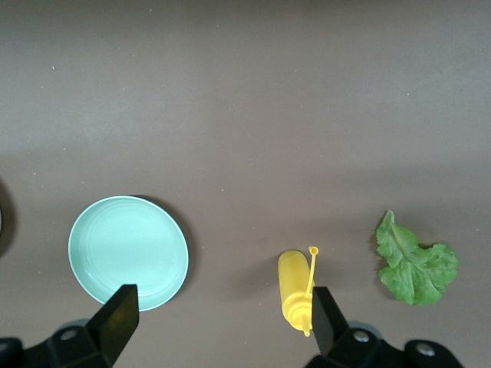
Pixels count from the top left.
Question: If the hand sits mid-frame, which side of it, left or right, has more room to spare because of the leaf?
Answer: left

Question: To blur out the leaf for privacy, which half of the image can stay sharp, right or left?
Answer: left

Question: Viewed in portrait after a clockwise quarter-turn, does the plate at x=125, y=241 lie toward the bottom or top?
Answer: top

